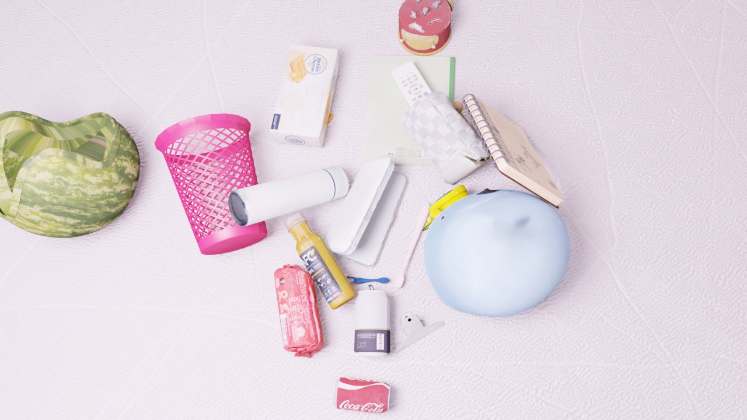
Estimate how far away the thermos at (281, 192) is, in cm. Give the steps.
Opposite edges: (229, 210), (348, 180)
True size across the view ≈ 22.6 cm
Size in pixels = √((348 − 229)² + (210 − 180)²) = 123 px
Focal length ≈ 540 px
Depth = focal length × true size ÷ size in pixels = 540 × 22.6 ÷ 123 = 99.2 cm
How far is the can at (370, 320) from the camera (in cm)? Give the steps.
Opposite edges: (371, 285), (370, 356)
True size across the view ≈ 12.8 cm
Size in pixels = √((371 − 370)² + (356 − 285)²) = 71 px
Depth = focal length × true size ÷ size in pixels = 540 × 12.8 ÷ 71 = 97.4 cm
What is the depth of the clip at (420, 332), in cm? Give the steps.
Opposite edges: (393, 351), (443, 322)
True size across the view ≈ 10.5 cm
Size in pixels = √((443 − 393)² + (351 − 322)²) = 58 px
Depth = focal length × true size ÷ size in pixels = 540 × 10.5 ÷ 58 = 97.8 cm
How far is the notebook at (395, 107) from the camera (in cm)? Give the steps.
Opposite edges: (410, 55), (410, 164)
True size across the view ≈ 22.7 cm
Size in pixels = 164 − 55 = 109 px
Depth = focal length × true size ÷ size in pixels = 540 × 22.7 ÷ 109 = 112.5 cm
